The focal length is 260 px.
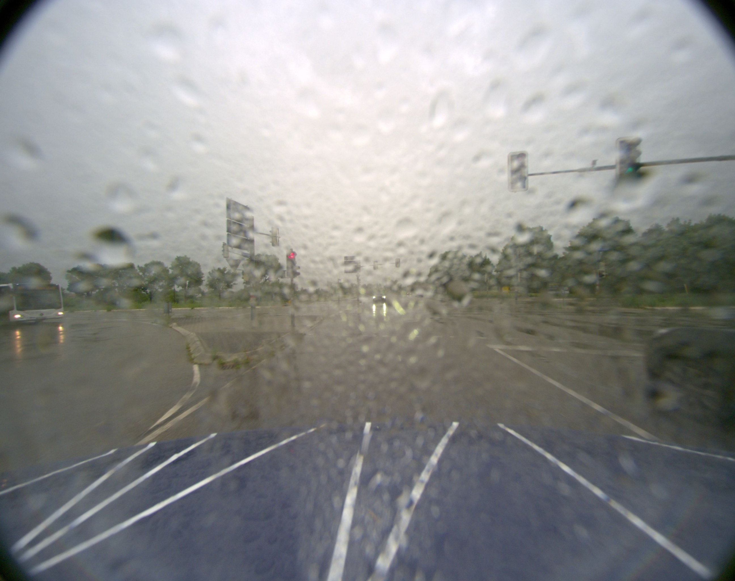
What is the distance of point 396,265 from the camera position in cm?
3851

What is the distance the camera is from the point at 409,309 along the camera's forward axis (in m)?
20.6

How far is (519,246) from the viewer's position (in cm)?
4351

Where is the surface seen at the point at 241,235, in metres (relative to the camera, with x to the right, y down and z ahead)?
(-7.30, -3.30, 14.74)

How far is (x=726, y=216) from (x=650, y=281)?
38.7 feet

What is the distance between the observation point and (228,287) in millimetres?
52649

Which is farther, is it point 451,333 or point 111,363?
point 451,333

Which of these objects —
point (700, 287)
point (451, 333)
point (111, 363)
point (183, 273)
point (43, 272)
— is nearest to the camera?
point (111, 363)

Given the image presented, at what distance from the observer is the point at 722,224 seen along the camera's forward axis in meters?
32.0

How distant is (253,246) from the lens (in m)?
15.1

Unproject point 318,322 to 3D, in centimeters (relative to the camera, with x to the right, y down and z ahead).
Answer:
(-263, 152, 1349)

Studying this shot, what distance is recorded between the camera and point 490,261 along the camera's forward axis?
5183 cm

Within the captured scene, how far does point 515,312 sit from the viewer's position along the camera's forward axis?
105 feet

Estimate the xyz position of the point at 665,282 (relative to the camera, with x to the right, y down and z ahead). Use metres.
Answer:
(47.19, -1.69, 41.13)

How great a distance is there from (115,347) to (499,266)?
4949 centimetres

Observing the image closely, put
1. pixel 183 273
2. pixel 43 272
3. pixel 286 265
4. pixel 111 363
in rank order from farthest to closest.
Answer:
pixel 43 272, pixel 183 273, pixel 286 265, pixel 111 363

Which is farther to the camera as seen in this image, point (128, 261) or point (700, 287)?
point (128, 261)

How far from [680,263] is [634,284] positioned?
1503 centimetres

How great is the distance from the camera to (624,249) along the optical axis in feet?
116

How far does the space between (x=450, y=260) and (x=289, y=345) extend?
5801cm

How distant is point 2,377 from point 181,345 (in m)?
3.44

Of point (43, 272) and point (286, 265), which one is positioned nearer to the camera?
point (286, 265)

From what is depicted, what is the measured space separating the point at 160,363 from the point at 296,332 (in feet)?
15.4
